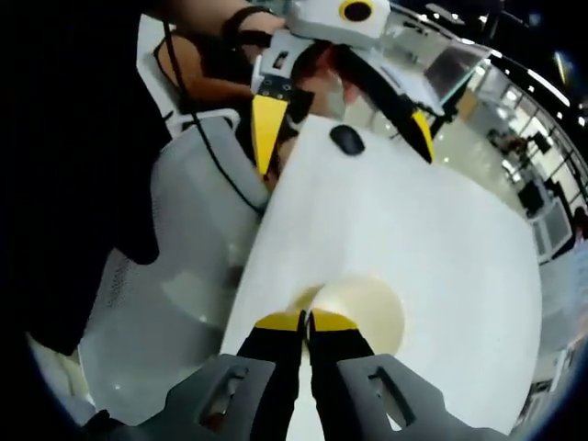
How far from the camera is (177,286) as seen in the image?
0.189 meters

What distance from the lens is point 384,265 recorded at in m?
0.292

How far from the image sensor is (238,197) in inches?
10.49

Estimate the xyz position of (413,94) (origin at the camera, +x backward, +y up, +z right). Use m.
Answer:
(-0.351, 0.325, 0.275)

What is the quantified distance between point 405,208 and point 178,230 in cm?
38.5

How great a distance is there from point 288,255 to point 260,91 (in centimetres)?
22.3

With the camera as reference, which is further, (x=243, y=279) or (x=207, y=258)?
(x=243, y=279)

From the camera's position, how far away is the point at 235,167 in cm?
24.7

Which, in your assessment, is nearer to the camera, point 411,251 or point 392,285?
point 392,285

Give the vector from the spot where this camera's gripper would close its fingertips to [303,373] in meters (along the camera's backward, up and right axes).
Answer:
(-0.075, -0.143, -0.012)

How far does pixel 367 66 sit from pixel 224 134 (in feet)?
0.603

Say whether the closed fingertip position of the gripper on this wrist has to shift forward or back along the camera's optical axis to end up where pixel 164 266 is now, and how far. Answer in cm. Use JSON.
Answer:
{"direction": "forward", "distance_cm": 4.4}

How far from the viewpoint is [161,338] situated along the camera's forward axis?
6.25 inches

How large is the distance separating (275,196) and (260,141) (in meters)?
0.223

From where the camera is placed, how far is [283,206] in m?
0.319

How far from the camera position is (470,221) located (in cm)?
37.6

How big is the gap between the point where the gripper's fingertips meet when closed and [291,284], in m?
0.140

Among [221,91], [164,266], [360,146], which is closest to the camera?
[164,266]

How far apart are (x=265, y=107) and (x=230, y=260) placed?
0.746 feet

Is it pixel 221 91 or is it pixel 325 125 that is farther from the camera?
pixel 221 91

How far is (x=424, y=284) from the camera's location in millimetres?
283

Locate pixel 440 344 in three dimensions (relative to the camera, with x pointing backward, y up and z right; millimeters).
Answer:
(-231, -213, 241)

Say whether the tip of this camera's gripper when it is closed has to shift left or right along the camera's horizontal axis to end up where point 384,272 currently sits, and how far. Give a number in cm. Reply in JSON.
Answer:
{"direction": "right", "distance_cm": 11.7}

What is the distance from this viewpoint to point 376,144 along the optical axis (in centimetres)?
44.0

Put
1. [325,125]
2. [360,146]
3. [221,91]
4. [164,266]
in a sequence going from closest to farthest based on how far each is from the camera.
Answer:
[164,266] → [360,146] → [325,125] → [221,91]

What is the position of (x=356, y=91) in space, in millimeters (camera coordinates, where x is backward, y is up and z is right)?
(-151, 127, 50)

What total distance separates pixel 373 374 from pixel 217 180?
0.244 metres
